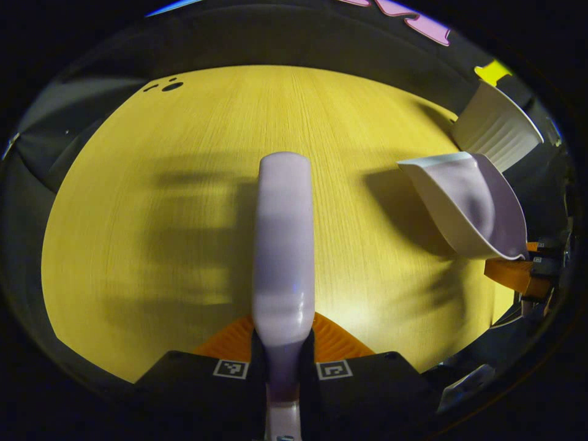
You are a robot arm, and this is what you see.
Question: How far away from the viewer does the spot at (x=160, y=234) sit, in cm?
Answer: About 17.7 centimetres from the camera.

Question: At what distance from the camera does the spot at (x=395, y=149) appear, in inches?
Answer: Close to 10.6 inches.

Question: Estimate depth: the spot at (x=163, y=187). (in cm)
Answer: 19.6 centimetres, roughly.

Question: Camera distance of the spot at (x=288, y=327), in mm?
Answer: About 94 millimetres from the camera.

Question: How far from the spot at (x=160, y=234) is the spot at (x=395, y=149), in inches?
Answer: ~14.0 inches

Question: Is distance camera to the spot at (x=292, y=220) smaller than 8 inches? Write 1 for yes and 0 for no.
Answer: 1

